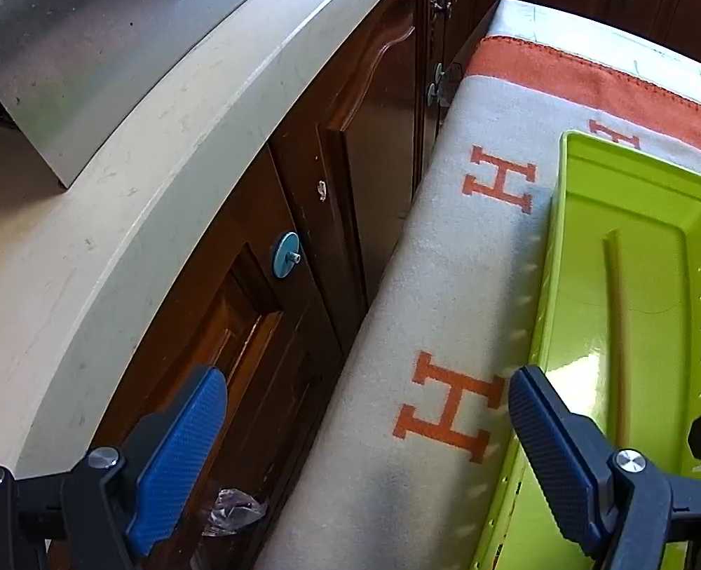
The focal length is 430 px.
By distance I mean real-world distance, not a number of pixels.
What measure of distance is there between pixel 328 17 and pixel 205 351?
225 mm

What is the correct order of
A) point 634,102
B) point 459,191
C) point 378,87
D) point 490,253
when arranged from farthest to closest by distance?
point 378,87 > point 634,102 > point 459,191 > point 490,253

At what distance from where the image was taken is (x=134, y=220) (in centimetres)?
14.7

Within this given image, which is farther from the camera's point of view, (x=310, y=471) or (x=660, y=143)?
(x=660, y=143)

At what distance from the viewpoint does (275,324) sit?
1.176 ft

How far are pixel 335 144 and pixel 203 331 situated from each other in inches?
7.89

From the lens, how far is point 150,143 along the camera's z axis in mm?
167

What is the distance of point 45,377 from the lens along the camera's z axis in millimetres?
121

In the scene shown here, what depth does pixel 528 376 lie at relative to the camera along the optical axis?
107mm

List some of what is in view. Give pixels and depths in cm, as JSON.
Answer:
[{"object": "chopstick", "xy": [617, 331], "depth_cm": 20.5}, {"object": "table run brown cabinet doors", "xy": [365, 177], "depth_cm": 45.0}, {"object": "pale counter", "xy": [85, 205], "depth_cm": 15.5}]

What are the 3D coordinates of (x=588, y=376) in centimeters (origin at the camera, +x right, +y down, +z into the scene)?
(12.3, 4.9, 19.6)

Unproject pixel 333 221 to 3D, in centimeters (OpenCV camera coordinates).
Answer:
(-1.6, -6.0, 40.7)

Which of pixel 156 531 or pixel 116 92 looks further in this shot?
pixel 116 92

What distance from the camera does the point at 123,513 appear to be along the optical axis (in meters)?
0.066

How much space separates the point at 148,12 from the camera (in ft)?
0.528

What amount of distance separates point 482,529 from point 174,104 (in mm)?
245

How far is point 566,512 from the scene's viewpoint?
0.238 feet

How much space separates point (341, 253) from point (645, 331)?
0.312m
